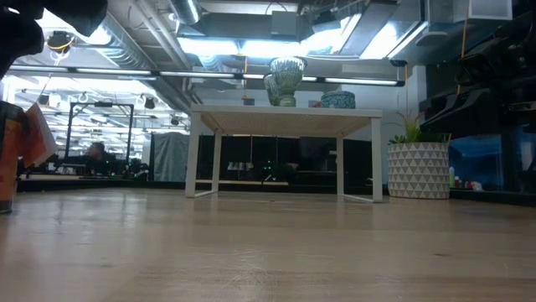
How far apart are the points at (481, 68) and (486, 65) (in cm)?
1.1
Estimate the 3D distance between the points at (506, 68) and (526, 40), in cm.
3.4
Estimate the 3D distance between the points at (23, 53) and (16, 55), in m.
0.008
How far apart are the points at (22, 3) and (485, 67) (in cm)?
53.4
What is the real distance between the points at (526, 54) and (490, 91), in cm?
5.9
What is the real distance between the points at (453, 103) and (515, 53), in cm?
8.4
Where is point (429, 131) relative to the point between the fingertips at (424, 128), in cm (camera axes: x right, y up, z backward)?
0.1, -0.4, 1.0
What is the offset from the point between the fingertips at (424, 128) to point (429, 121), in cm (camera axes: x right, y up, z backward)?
1.0, 1.1, -0.5
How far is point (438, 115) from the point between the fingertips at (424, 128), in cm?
3.1
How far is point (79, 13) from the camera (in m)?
0.260
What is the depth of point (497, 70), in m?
0.344
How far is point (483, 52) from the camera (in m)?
0.344
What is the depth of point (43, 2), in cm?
27.3
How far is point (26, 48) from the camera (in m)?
0.289
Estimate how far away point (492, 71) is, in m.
0.352
